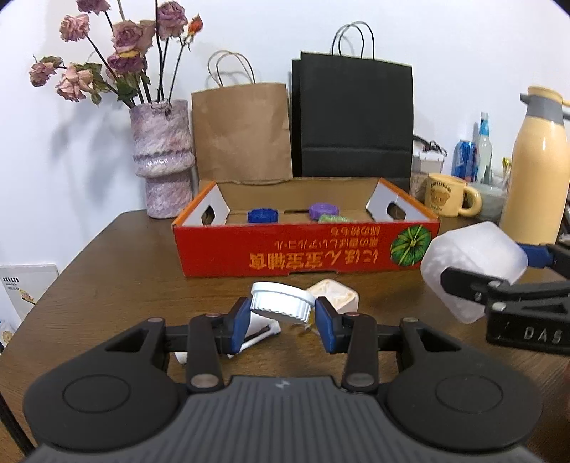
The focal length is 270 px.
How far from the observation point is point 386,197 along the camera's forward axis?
456mm

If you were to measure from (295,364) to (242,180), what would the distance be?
1.402ft

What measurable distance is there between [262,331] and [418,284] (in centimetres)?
19.7

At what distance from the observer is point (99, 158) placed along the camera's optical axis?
0.546 metres

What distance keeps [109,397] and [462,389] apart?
85mm

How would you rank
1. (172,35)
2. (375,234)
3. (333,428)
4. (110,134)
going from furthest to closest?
(110,134), (172,35), (375,234), (333,428)

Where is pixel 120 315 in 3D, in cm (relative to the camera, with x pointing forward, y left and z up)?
(25.0, 18.4, -8.8)

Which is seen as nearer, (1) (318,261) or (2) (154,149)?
(1) (318,261)

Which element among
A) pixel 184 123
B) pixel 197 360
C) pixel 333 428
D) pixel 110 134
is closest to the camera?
pixel 333 428

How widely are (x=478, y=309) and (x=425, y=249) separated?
7.46 inches

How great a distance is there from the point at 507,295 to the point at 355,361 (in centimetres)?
10.0

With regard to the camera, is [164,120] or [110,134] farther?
[110,134]

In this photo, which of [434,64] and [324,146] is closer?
[324,146]

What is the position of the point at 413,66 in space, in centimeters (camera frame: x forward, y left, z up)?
(54.4, -35.0, 46.4)

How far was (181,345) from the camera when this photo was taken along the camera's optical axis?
9.4 cm

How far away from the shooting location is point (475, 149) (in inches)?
23.66

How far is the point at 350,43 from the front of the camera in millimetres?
511

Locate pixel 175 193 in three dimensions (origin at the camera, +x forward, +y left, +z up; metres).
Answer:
(0.514, 0.225, 0.091)

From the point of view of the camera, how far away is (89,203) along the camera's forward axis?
0.587 m

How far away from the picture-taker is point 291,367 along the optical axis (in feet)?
0.655

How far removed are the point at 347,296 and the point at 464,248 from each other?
11.5cm

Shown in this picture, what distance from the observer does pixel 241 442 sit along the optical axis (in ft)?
0.128

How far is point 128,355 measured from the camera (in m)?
0.063
